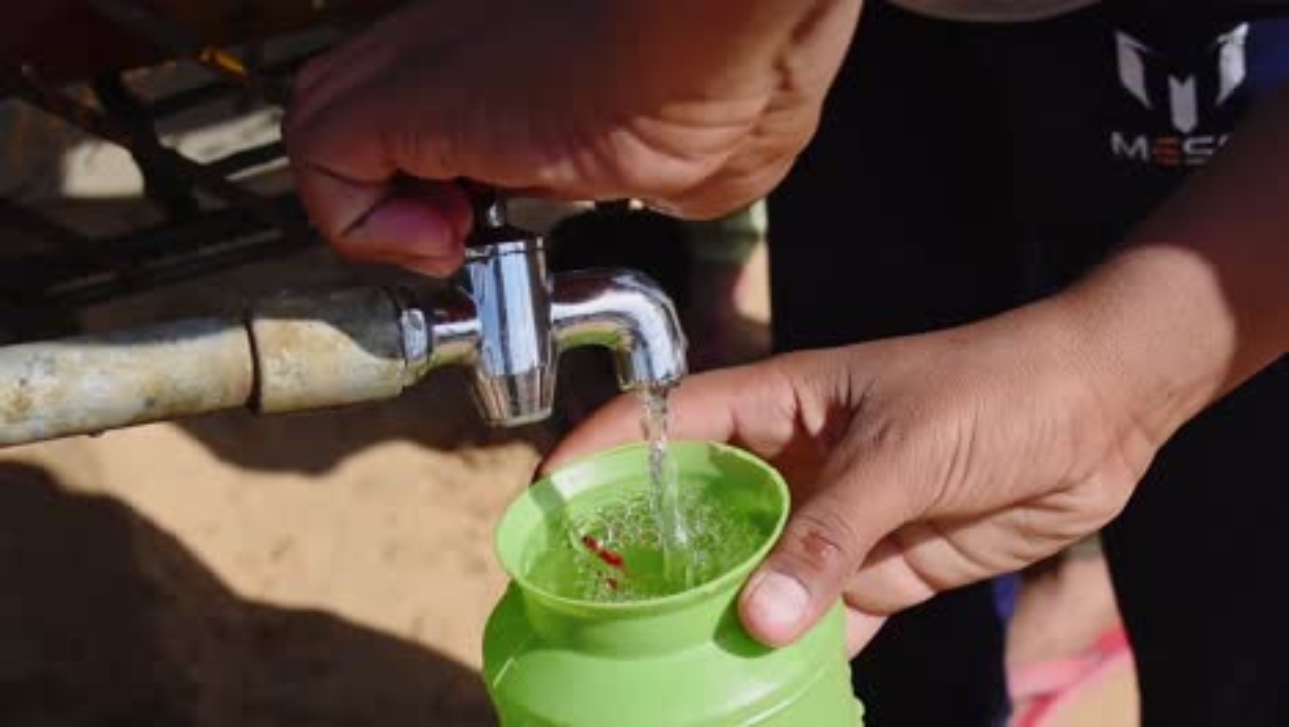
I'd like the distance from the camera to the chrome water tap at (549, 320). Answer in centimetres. about 69.6 centimetres
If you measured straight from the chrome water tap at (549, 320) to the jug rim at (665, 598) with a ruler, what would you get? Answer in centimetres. about 9.1 centimetres
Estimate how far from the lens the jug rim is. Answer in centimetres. about 65.6 centimetres
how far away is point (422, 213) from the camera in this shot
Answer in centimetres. about 68.5 centimetres
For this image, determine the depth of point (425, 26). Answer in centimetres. about 67.4 centimetres
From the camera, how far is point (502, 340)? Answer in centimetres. about 68.9 centimetres
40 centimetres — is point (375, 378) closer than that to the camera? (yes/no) no
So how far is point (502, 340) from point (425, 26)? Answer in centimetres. about 8.9 centimetres
